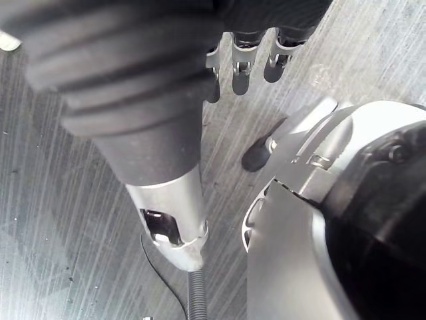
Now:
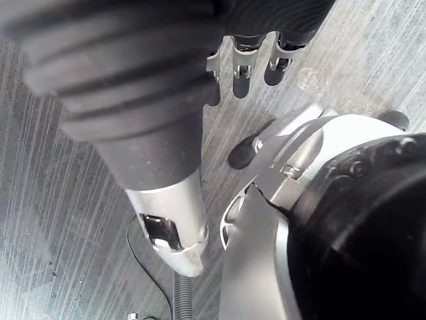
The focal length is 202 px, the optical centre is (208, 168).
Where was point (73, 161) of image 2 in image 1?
[89, 167]
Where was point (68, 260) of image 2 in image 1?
[84, 265]
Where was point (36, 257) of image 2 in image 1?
[53, 262]
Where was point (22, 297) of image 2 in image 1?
[41, 302]
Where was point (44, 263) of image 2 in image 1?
[62, 268]
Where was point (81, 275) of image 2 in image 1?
[97, 280]
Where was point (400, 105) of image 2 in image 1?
[419, 97]
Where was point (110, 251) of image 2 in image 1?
[125, 256]
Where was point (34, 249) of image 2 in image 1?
[52, 254]
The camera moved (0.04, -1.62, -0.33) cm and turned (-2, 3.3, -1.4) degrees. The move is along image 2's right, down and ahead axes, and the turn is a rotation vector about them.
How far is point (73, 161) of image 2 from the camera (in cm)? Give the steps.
Match in image 1: (89, 167)
Lens distortion: small
Without the rotation = (89, 167) rotated by (2, -3.3, 1.4) degrees = (73, 157)
Disparity in y = 157 - 161 = -4 px, too small to triangulate
Depth by eye ~ 67.7 cm
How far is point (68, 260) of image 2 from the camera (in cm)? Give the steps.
Match in image 1: (84, 265)
Lens distortion: small
Without the rotation = (84, 265) rotated by (2, -3.3, 1.4) degrees = (67, 257)
Disparity in y = 257 - 260 = -3 px, too small to triangulate
Depth by eye ~ 79.9 cm
